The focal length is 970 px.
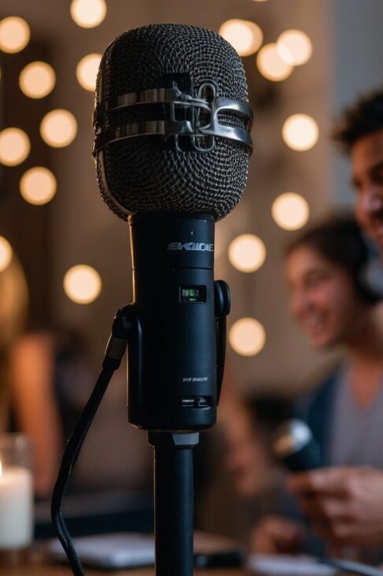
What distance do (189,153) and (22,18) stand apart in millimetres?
1138

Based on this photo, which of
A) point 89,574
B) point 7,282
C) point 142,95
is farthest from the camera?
point 7,282

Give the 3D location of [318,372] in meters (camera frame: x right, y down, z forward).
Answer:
(0.23, 0.15, 1.74)

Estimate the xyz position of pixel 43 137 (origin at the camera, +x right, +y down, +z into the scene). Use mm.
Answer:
(-249, -252, 1633)

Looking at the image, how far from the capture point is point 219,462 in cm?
183

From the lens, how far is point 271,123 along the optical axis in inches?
71.8

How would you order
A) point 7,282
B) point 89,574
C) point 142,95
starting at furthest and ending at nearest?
point 7,282 > point 89,574 > point 142,95

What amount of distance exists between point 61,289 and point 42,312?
5 centimetres

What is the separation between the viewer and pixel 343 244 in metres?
1.69

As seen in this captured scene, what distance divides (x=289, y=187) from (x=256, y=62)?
236mm

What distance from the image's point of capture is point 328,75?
1.78m

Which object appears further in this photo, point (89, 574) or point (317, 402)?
point (317, 402)

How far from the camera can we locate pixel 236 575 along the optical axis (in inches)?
44.1

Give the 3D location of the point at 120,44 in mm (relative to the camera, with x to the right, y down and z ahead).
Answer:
(-45, -152, 615)

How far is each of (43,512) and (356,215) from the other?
72 centimetres

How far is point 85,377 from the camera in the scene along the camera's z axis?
166 centimetres

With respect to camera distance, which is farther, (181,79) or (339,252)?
(339,252)

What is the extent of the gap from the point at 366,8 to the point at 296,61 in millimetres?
167

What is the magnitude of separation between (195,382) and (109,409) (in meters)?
1.11

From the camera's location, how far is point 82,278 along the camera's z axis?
65.2 inches

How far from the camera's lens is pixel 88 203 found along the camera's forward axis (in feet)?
5.45

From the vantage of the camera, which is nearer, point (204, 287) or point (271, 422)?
point (204, 287)

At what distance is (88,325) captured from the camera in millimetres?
1663
